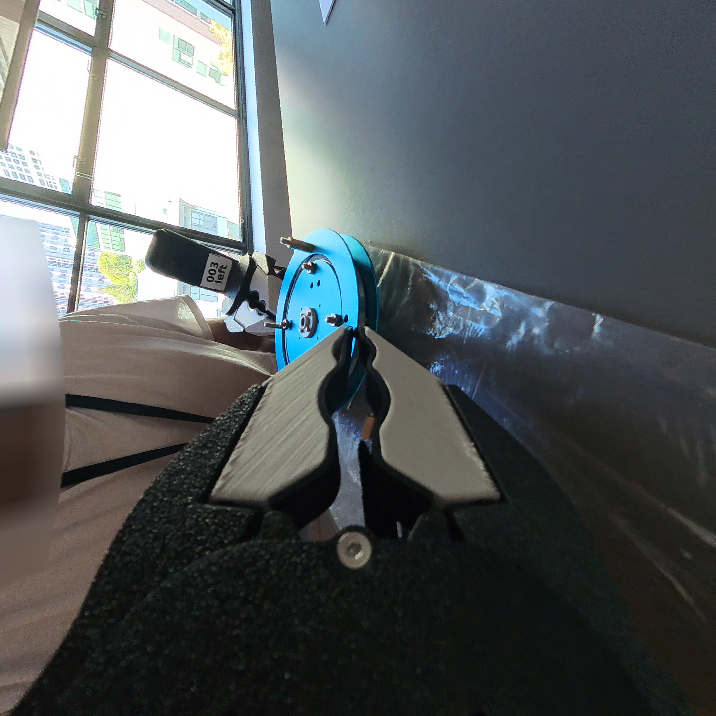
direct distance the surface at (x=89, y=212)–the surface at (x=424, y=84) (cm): 214.1
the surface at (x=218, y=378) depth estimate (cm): 40.2
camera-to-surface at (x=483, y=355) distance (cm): 12.2
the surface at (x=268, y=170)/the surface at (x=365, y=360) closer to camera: surface at (x=365, y=360)
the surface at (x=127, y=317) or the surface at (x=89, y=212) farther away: surface at (x=89, y=212)
